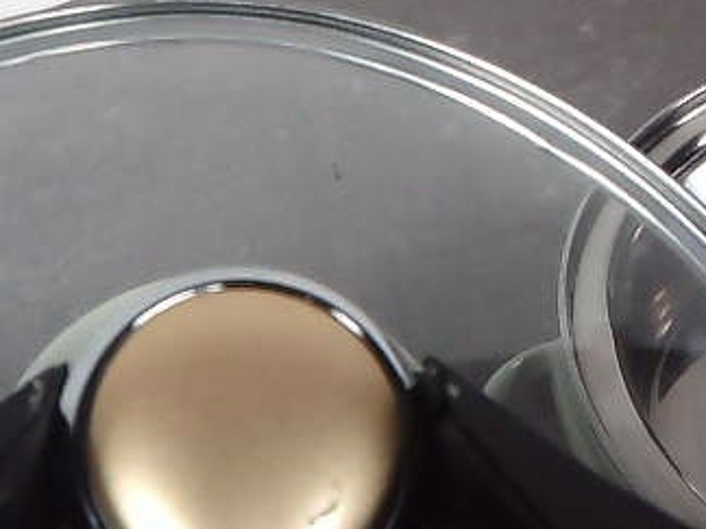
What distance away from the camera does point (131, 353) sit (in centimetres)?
11.4

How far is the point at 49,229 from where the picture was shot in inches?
26.30

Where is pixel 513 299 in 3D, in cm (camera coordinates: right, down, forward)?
(8.2, 1.7, 52.4)

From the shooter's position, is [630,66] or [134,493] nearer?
[134,493]

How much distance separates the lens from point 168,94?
722 millimetres

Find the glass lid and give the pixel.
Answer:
(186, 173)

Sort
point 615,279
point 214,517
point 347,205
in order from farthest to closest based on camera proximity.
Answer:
point 347,205 → point 615,279 → point 214,517

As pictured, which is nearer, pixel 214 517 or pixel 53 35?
pixel 214 517

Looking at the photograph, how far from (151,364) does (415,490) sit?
33 millimetres

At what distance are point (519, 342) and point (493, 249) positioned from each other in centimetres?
6.5

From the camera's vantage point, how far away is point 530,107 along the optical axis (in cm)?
17.7

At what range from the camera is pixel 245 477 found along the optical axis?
0.361 feet

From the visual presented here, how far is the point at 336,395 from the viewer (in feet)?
0.376

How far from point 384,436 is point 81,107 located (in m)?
0.682

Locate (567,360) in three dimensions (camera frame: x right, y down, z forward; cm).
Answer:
(7.4, 3.3, 35.8)

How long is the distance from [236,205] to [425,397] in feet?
1.681

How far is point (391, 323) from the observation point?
0.532m

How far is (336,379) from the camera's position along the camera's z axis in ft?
0.378
